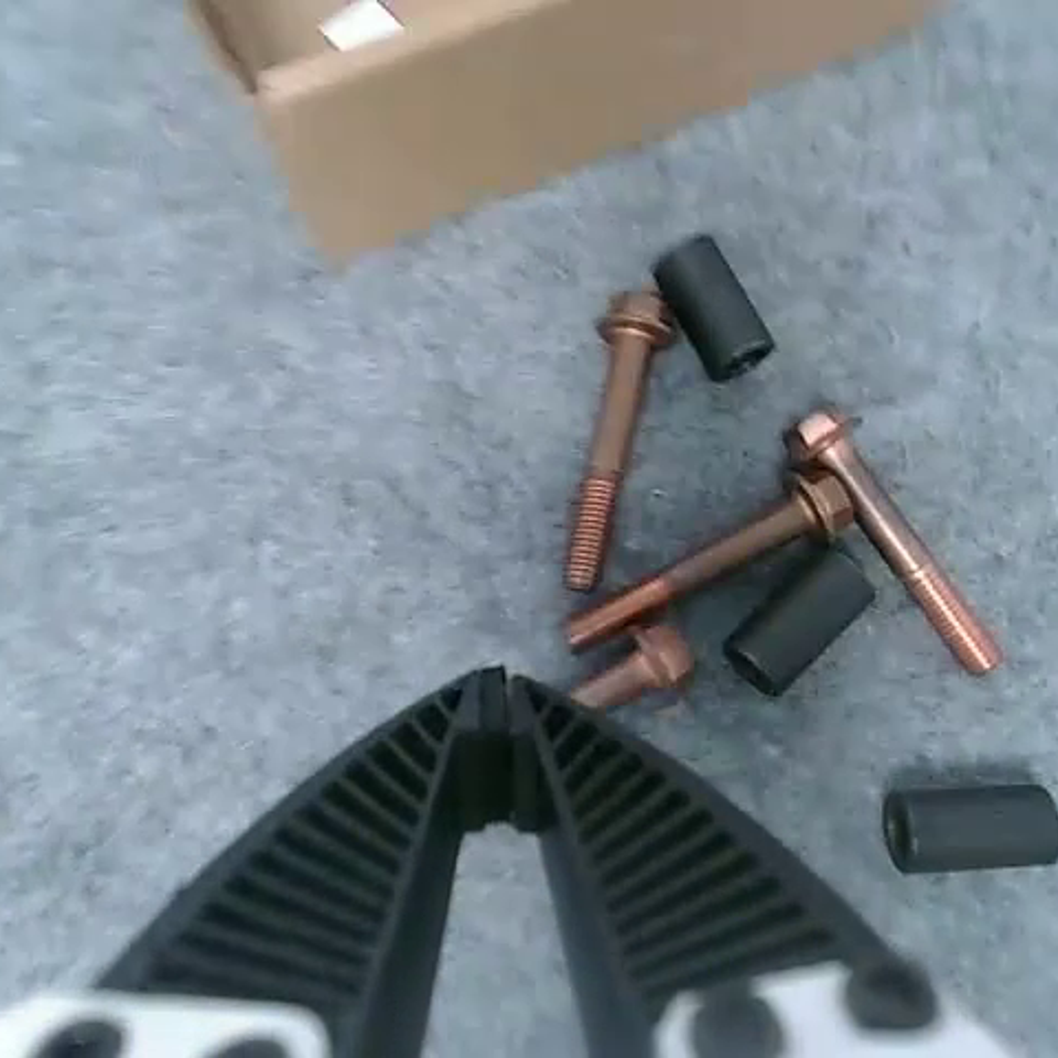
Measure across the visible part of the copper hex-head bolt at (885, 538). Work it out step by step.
True size ≈ 7.2 cm
Opposite edges: (807, 419), (974, 674)
Size in the image = sqrt((974 - 807)^2 + (674 - 419)^2) = 305 px
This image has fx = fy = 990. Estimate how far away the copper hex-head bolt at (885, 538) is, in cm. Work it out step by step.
Depth = focal length * true size / size in the image = 990 * 7.2 / 305 = 23.4 cm
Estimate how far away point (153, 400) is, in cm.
25.1
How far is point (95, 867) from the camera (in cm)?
22.5
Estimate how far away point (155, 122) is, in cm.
27.2
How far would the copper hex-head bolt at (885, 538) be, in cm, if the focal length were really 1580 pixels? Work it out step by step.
Depth = focal length * true size / size in the image = 1580 * 7.2 / 305 = 37.3 cm
